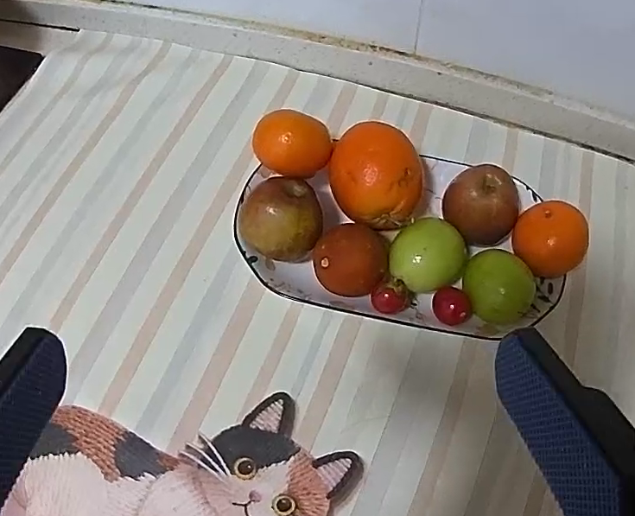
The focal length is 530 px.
> How far does the oval white plate located at (x=551, y=296) sit from point (x=203, y=493) in cm? Leave out the unit.
30
> Report the depth value at the oval white plate located at (x=551, y=296). Report lengths in cm. Leave out the unit.
40
> Point (x=203, y=493) is it farther from camera than point (x=261, y=9)? Reply YES or NO.
NO
> What depth does the camera see point (x=92, y=162) at in cm? Leave out the unit.
49
> Nearer to camera: point (x=412, y=47), or point (x=504, y=364)?
point (x=504, y=364)
